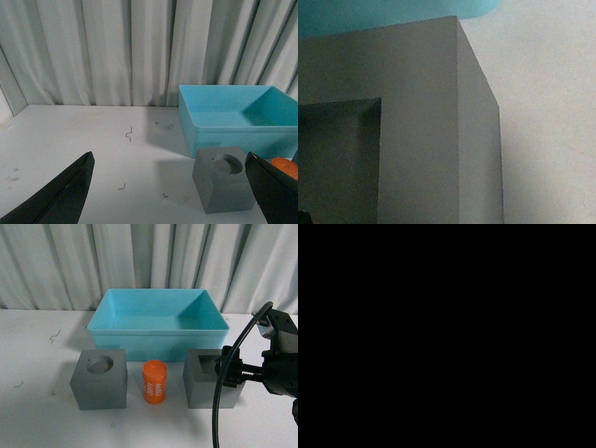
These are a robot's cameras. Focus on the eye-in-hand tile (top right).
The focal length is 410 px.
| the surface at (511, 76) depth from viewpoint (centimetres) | 18.1 |
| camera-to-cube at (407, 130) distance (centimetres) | 9.7 |
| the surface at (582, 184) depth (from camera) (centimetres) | 16.1 |
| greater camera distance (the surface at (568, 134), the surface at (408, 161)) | surface at (568, 134) |
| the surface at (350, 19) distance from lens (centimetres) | 18.5 |
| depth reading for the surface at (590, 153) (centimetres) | 16.4 |
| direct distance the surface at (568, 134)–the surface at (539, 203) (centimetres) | 3.0 |
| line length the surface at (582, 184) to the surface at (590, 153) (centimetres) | 1.3 |
